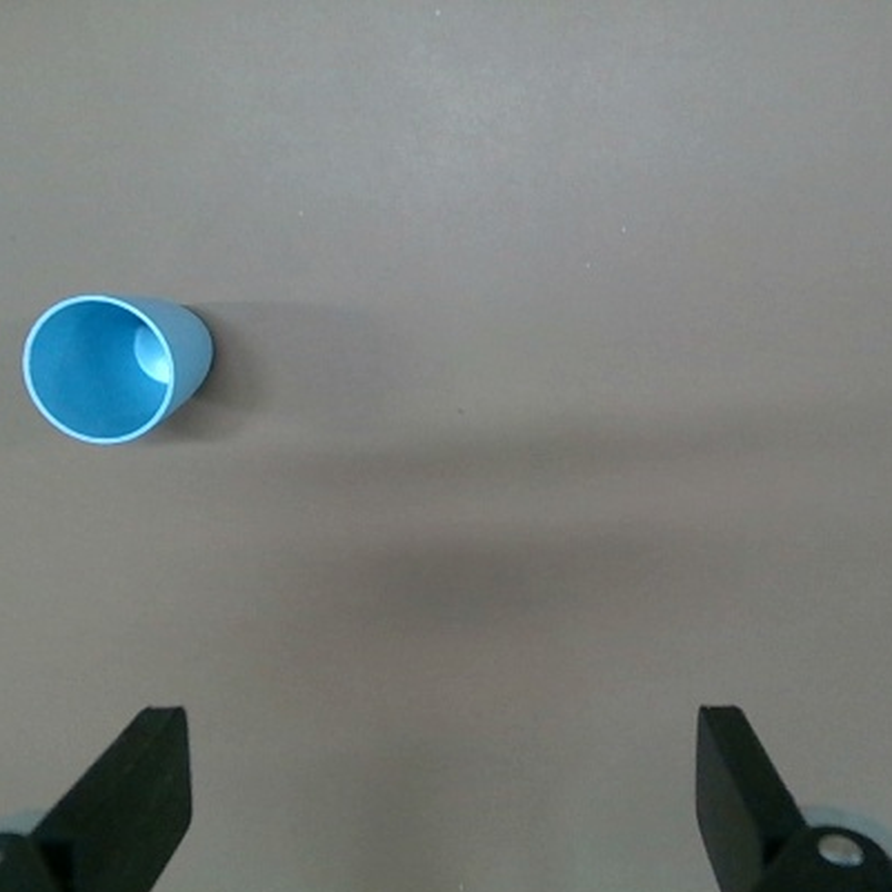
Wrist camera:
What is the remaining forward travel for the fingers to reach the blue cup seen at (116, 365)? ~36.5 cm
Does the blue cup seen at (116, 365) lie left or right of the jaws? left
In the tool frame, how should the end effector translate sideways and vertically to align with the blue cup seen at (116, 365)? left 22.5 cm; up 5.1 cm
